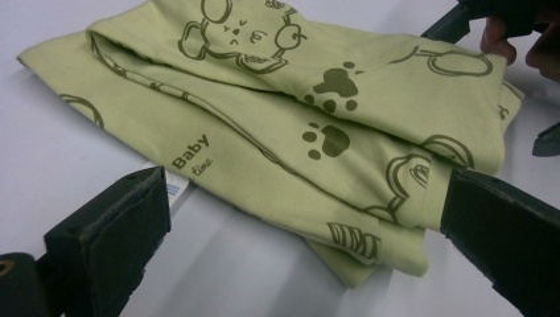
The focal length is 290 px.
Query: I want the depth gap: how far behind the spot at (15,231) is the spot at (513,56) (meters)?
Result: The range offset of the spot at (513,56) beyond the spot at (15,231) is 0.083 m.
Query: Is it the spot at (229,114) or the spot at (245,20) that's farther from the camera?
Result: In terms of distance to the camera, between the spot at (229,114) and the spot at (245,20) the larger belongs to the spot at (245,20).
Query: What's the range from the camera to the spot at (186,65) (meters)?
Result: The distance between the lens and the spot at (186,65) is 0.168 m.
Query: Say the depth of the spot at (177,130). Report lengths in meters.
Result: The spot at (177,130) sits 0.144 m from the camera.
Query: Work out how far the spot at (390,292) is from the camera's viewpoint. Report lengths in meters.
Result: Measured from the camera, the spot at (390,292) is 0.127 m away.
